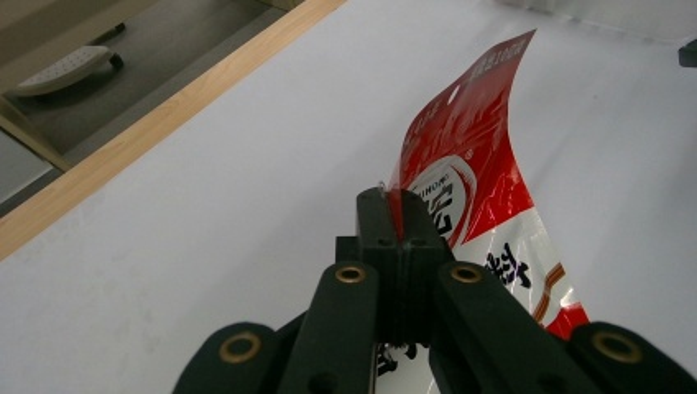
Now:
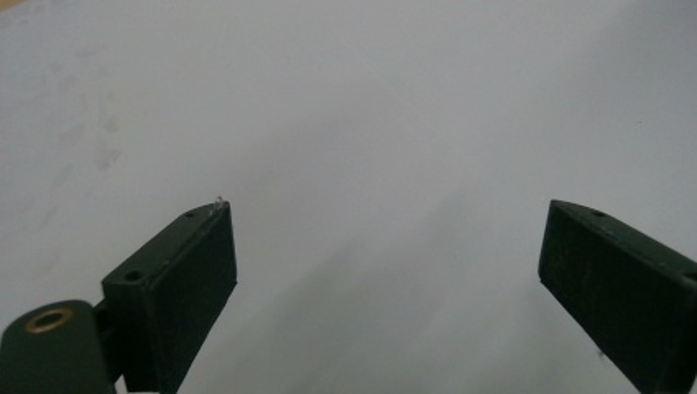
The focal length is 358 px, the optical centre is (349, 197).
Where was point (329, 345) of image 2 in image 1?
out of view
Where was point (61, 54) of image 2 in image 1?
[99, 262]
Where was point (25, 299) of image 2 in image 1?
out of view
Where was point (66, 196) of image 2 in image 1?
[128, 379]
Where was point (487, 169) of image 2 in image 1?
hidden
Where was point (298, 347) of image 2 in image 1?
out of view
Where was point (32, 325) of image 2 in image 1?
on the gripper
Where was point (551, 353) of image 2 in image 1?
out of view
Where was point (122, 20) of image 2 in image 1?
[137, 224]
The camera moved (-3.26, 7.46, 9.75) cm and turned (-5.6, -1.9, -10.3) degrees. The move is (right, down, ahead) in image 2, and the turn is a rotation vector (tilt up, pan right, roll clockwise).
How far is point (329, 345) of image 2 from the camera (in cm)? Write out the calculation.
Same point in image 1: out of view, so can't triangulate
Depth ≈ 12.5 cm
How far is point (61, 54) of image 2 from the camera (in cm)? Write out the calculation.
Same point in image 1: (99, 262)
Lens distortion: small
Corrected for the turn = (99, 262) rotated by (5.6, 1.9, 10.3) degrees = (114, 182)
Disparity in y = 182 - 54 = 128 px
Pixels from centre = 182 - 197 = -15 px
Depth = (focal length * move down - pixels from centre * move ahead) / disparity = (358 * 7.46 - (-15) * 9.75) / 128 = (2670.68 - (-146.25)) / 128 = 2816.93 / 128 = 22.0 cm
